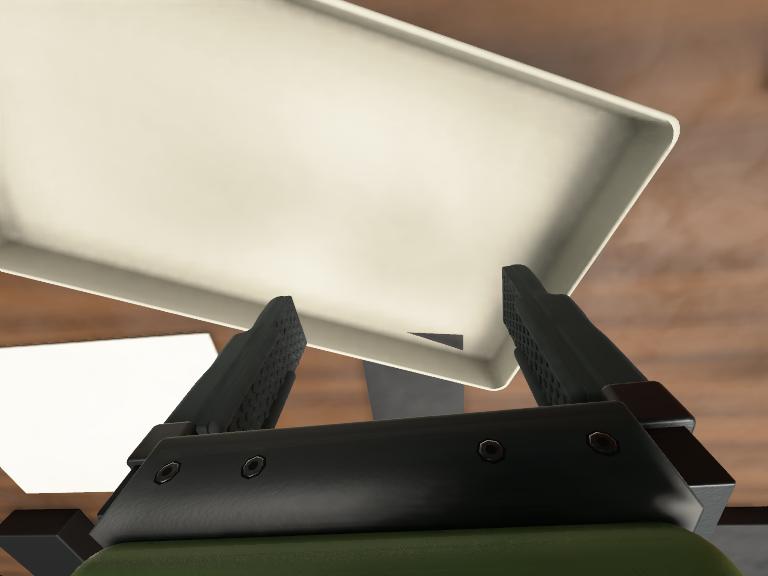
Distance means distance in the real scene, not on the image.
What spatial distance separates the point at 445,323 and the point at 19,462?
479 millimetres

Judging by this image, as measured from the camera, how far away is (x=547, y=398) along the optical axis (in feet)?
0.33

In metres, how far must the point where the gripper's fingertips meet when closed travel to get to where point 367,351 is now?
0.08

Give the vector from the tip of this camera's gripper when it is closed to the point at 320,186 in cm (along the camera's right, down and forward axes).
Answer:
(-4.4, -7.0, 4.2)

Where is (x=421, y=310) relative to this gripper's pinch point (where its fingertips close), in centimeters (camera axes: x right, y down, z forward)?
(2.1, 0.7, 8.5)

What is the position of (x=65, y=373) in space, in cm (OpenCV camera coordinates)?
(-28.1, 7.5, 28.9)

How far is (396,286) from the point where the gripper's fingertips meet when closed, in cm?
7.6

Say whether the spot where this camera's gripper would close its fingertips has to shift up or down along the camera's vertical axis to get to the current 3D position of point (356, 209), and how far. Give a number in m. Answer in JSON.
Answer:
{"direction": "up", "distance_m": 0.057}

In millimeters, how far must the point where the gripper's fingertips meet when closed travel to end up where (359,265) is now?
76

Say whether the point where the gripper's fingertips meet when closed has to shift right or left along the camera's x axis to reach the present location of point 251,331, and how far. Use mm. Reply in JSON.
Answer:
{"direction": "left", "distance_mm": 57}

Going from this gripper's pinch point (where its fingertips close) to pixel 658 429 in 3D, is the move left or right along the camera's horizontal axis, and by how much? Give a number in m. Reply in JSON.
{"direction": "right", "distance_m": 0.048}

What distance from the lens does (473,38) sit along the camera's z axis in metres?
0.17

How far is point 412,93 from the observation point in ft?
0.55

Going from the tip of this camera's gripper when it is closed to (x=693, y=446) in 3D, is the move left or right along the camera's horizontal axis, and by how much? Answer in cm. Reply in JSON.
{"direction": "right", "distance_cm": 5.1}

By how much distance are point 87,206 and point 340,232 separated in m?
0.16

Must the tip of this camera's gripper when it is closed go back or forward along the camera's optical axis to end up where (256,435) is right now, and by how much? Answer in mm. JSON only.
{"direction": "back", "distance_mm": 85}

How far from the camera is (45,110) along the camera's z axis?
0.597 ft

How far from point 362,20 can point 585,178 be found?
14.1cm

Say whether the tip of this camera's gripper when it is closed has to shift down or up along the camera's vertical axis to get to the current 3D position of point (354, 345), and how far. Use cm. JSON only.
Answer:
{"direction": "down", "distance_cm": 3.1}

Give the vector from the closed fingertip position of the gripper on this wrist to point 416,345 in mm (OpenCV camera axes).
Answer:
(18, 34, 94)
